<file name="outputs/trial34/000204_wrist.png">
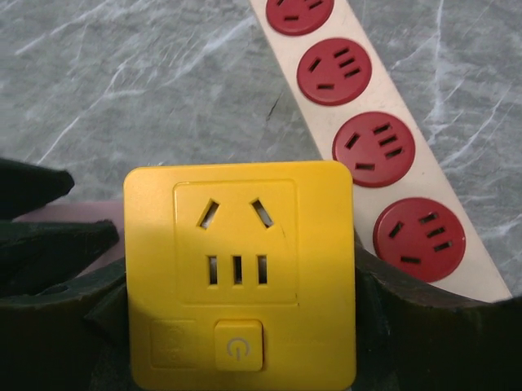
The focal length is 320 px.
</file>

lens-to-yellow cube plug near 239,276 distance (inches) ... 3.2
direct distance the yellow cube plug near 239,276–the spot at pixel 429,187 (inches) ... 4.0
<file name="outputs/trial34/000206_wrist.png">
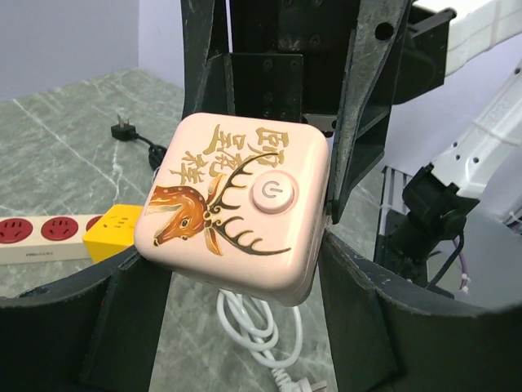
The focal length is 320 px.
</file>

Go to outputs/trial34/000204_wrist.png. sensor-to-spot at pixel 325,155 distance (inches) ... 6.1
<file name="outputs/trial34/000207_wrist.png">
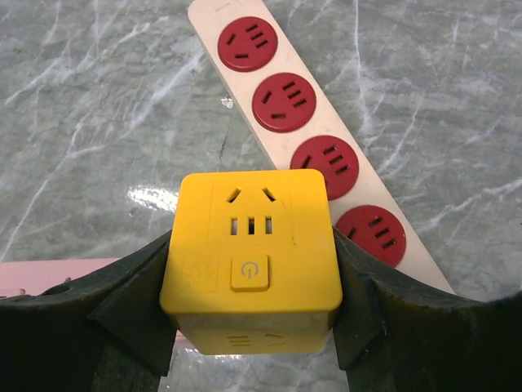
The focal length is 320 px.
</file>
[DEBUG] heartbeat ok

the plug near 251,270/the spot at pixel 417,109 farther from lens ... spot at pixel 417,109
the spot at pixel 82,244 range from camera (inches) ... 8.5
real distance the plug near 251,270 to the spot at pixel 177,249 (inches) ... 1.1
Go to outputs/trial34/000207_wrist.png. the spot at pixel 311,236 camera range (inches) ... 4.5
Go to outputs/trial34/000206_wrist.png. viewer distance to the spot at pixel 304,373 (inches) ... 13.3
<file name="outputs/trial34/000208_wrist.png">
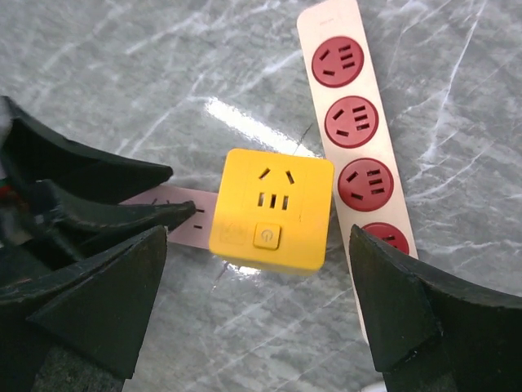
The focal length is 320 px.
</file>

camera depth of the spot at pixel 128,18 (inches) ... 12.3
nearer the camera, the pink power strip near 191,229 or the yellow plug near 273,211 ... yellow plug
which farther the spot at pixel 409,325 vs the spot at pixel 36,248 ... spot at pixel 36,248
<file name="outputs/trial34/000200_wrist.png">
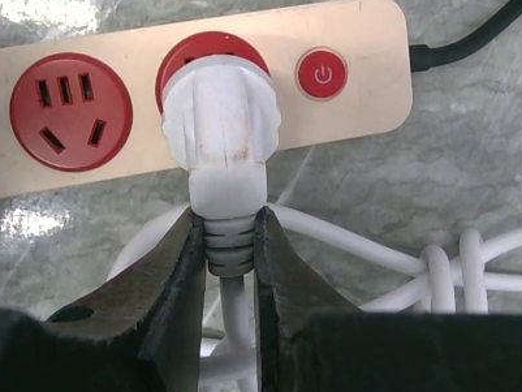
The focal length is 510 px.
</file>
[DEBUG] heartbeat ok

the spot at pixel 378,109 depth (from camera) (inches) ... 6.8
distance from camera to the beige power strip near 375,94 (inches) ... 6.7
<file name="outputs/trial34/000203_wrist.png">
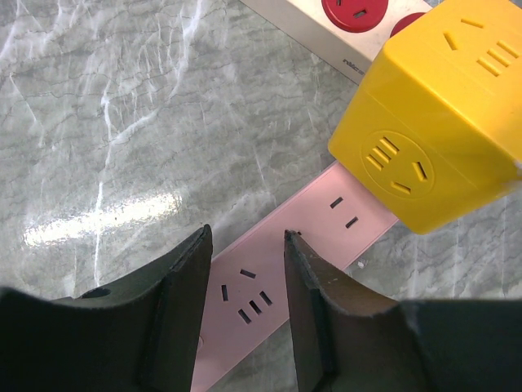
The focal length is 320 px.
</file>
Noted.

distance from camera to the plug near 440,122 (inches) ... 3.8
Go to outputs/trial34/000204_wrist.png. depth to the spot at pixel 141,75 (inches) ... 8.4
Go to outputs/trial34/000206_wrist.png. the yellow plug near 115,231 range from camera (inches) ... 12.1
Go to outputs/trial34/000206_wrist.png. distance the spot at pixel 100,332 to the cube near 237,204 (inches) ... 1.9
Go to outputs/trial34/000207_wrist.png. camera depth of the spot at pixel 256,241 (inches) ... 4.5
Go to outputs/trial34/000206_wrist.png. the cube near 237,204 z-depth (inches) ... 3.8
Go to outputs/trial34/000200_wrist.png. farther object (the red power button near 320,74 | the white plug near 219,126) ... red power button
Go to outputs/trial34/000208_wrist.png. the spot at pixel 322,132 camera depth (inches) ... 9.1
